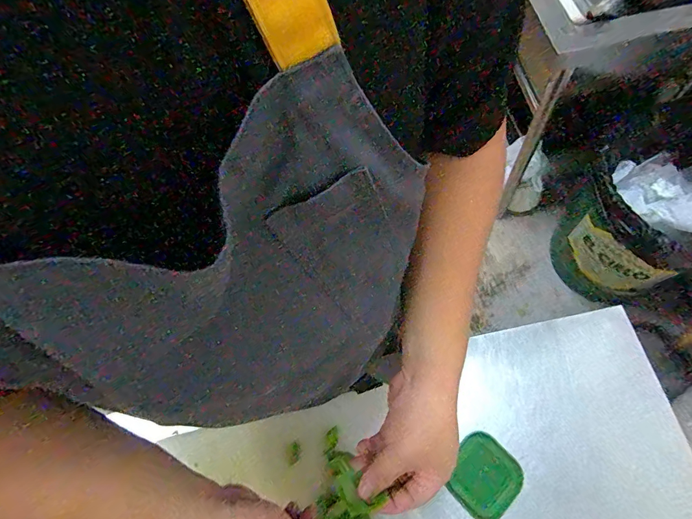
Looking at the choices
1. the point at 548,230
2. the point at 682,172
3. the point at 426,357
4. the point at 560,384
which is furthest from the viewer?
the point at 548,230

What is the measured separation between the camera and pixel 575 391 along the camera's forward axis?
1.777 feet

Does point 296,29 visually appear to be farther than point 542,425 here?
No

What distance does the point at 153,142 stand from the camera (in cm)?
24.8

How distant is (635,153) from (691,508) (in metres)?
0.92

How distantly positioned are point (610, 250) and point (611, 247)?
14 millimetres

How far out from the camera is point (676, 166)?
0.99 metres

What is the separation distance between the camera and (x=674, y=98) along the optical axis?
904 mm

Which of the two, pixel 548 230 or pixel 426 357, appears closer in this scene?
pixel 426 357

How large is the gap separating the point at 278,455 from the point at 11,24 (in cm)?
50.5

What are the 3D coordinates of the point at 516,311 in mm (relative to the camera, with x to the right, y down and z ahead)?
(602, 180, 1334)

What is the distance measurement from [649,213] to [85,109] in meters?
1.09

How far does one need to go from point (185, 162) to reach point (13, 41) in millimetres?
93

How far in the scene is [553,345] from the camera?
56.8cm

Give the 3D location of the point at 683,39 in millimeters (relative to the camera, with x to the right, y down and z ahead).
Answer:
(748, -486, 795)

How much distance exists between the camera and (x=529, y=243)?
1.40 meters

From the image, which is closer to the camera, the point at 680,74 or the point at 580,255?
the point at 680,74

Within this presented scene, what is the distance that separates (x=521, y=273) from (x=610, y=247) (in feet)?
1.25

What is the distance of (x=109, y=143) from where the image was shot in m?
0.24

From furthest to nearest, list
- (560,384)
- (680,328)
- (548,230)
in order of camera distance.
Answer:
1. (548,230)
2. (680,328)
3. (560,384)

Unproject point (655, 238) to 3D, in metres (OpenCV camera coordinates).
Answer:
(0.715, -0.050, 0.845)

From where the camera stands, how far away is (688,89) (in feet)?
2.83

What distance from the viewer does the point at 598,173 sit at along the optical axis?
3.050 ft
